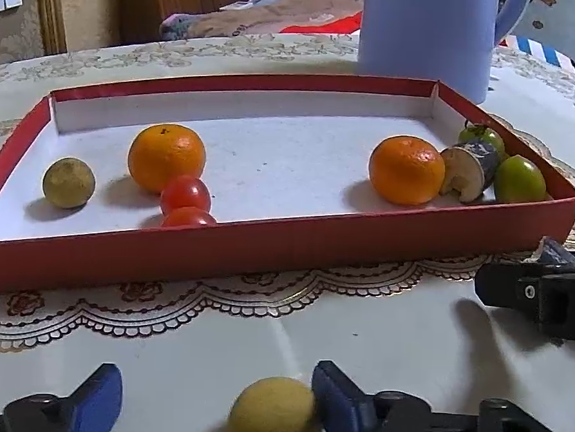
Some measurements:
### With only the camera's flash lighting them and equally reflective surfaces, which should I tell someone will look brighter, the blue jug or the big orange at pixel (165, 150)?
the big orange

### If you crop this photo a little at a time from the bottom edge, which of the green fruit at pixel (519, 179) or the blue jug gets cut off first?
the green fruit

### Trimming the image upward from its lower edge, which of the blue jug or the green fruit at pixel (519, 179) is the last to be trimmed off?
the blue jug

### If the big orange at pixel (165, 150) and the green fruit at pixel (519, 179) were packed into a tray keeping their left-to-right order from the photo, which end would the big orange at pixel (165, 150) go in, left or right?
left

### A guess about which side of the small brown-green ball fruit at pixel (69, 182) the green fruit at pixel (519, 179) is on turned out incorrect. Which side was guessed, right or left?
left

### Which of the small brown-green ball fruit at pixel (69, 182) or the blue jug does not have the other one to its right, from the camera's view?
the blue jug

